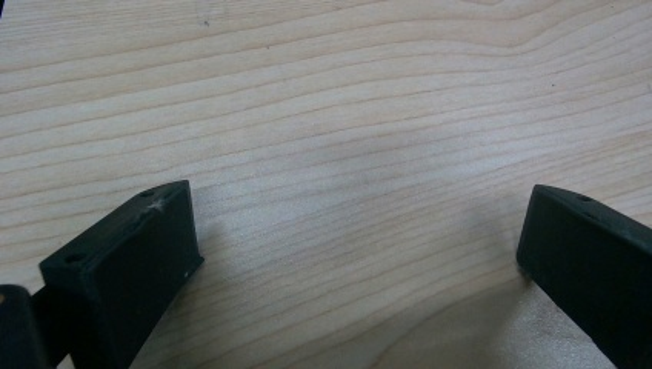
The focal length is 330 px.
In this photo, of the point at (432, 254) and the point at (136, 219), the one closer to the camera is the point at (136, 219).
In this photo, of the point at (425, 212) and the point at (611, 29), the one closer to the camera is the point at (425, 212).
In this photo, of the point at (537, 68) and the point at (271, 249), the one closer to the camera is the point at (271, 249).
